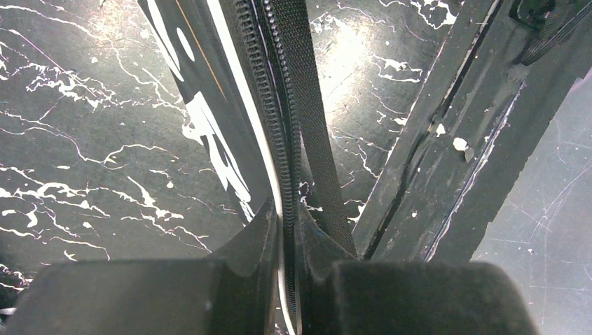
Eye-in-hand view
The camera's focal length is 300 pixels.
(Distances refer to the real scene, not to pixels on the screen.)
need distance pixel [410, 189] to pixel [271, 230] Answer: Roughly 271 millimetres
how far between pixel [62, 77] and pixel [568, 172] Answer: Roughly 537 millimetres
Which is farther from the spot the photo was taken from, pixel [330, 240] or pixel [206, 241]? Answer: Pixel [206, 241]
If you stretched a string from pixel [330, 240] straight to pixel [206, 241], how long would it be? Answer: Roughly 248 millimetres
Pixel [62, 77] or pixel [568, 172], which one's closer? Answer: Pixel [62, 77]
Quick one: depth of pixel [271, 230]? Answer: Roughly 102 millimetres
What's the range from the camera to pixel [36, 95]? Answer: Roughly 256 millimetres
